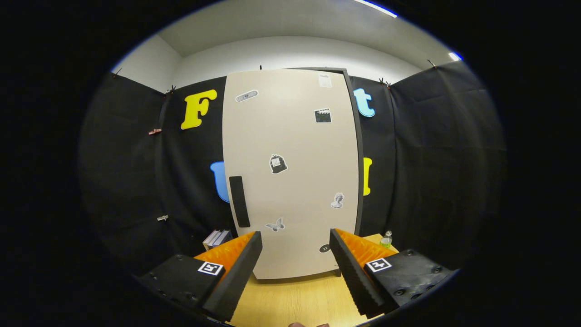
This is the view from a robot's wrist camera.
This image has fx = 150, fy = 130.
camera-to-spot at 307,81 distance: 36cm
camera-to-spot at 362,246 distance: 10cm
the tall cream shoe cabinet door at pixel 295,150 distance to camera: 37cm
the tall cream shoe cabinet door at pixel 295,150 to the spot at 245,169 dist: 14cm
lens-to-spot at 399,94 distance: 83cm
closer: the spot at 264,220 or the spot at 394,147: the spot at 264,220
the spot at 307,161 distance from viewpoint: 38cm
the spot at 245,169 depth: 36cm
